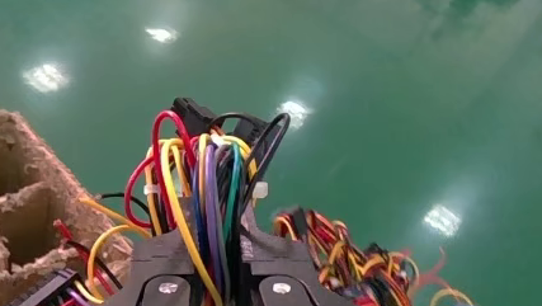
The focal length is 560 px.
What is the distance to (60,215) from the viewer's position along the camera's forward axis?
23.30 inches

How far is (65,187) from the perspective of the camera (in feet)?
1.889

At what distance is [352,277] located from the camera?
16.27 inches

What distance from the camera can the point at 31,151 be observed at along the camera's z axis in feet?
2.009

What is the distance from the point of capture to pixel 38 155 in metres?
0.603

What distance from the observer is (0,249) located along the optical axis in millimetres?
497
